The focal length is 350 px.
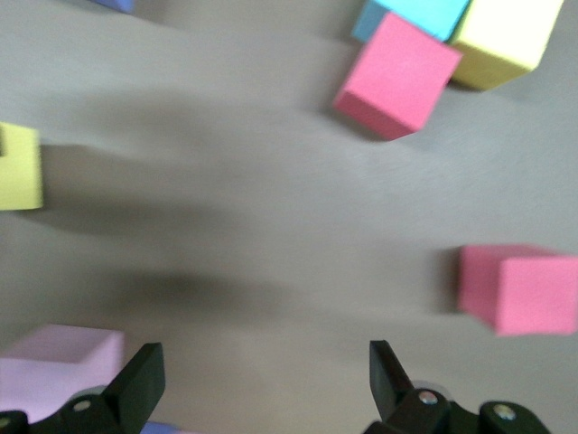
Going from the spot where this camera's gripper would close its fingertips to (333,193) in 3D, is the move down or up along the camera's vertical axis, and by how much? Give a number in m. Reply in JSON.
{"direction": "up", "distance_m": 0.081}

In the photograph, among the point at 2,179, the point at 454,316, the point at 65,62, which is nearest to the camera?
the point at 2,179

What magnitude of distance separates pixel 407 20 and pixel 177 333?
0.305 m

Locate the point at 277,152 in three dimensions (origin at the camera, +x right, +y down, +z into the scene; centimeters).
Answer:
(-1.1, -5.6, 29.5)

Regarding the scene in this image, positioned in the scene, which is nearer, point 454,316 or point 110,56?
point 110,56

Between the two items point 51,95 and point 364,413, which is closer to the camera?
point 51,95

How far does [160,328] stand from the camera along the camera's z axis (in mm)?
307

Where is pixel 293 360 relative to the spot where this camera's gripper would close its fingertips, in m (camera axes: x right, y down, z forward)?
(0.013, 0.069, 0.152)

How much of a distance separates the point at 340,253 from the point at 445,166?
0.391 ft

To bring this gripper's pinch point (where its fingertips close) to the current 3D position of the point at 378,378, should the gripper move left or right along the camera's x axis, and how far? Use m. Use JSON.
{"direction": "right", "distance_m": 0.044}

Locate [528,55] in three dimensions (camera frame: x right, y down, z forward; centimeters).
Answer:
(16.5, -11.3, 24.0)

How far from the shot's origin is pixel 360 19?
0.861 feet

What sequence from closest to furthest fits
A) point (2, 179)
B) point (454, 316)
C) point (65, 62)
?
point (2, 179) → point (65, 62) → point (454, 316)

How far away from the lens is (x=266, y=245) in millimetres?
302

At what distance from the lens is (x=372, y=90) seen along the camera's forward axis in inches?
9.37

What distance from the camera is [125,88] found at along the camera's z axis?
0.285m

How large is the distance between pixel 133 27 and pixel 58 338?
259 millimetres

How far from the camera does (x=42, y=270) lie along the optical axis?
30.0 cm

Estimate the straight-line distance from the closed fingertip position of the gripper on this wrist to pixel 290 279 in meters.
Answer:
0.144

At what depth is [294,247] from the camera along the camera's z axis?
304mm

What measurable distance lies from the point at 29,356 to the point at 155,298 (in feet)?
0.308

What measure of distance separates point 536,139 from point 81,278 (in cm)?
41.6

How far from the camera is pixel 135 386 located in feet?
0.397

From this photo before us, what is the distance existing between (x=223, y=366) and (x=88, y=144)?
0.735 ft

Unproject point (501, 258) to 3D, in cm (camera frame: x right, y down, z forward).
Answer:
(15.8, 3.0, 26.0)

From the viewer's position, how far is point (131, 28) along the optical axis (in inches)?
11.04
